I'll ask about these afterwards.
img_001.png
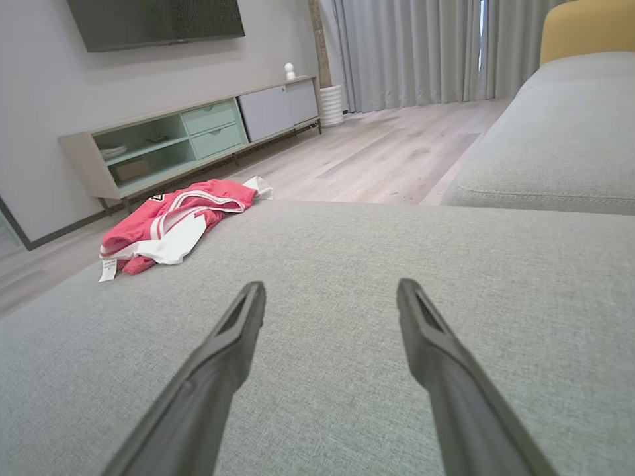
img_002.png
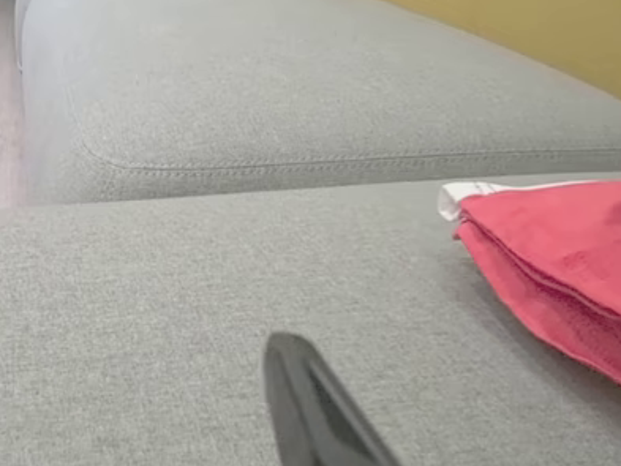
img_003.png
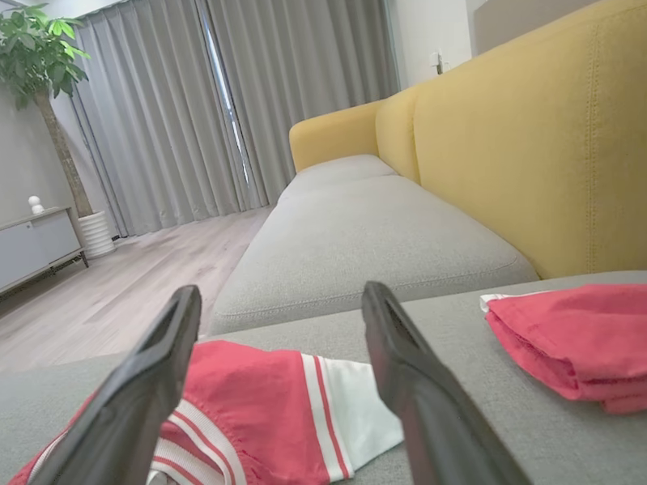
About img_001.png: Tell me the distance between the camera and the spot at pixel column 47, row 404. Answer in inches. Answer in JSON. {"result_in": 10.0}
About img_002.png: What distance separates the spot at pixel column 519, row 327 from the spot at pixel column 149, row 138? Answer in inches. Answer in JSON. {"result_in": 15.4}
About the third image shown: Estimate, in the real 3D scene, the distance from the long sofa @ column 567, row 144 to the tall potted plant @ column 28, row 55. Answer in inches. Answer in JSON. {"result_in": 135.6}
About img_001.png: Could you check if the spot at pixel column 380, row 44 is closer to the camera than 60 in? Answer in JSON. {"result": false}
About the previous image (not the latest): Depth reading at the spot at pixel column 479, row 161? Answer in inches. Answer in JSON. {"result_in": 27.5}
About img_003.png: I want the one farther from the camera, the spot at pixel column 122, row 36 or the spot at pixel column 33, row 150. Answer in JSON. {"result": "spot at pixel column 122, row 36"}
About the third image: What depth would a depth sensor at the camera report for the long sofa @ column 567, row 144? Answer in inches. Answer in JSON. {"result_in": 23.4}
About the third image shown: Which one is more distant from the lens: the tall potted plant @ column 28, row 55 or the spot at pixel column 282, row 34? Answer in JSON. {"result": "spot at pixel column 282, row 34"}
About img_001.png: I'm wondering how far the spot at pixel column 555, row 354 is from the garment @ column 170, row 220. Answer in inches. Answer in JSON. {"result_in": 18.5}
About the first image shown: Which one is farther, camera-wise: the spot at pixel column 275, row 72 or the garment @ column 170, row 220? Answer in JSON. {"result": "spot at pixel column 275, row 72"}
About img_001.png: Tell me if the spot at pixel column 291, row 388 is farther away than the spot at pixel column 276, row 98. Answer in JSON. {"result": false}
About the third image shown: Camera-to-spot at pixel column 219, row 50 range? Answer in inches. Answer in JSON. {"result_in": 138.1}
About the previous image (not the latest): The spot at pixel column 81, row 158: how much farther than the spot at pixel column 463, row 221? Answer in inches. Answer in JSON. {"result_in": 11.6}
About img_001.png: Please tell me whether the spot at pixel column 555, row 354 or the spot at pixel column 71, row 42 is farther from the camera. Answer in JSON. {"result": "spot at pixel column 71, row 42"}
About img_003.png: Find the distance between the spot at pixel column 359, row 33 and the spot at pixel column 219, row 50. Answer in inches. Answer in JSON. {"result_in": 47.4}
